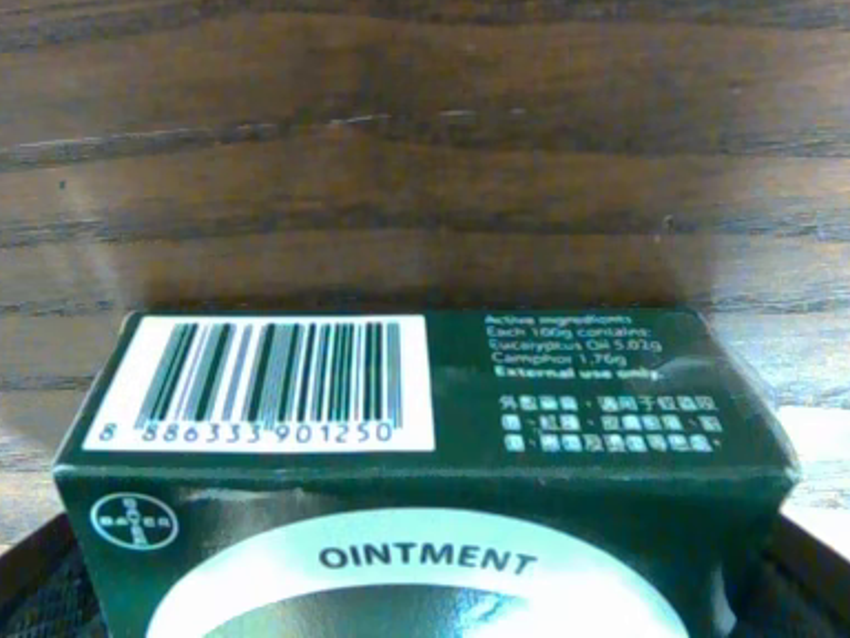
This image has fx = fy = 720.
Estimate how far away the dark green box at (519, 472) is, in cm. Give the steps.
Physical size ≈ 6.3 cm
Edges: (56, 474), (795, 471)
Apparent size = √((795 - 56)² + (474 - 471)²) = 739 px
Depth = focal length · physical size / apparent size = 720 · 6.3 / 739 = 6.1 cm
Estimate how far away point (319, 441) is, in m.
0.063
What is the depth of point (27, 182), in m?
0.073
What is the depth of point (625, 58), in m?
0.067
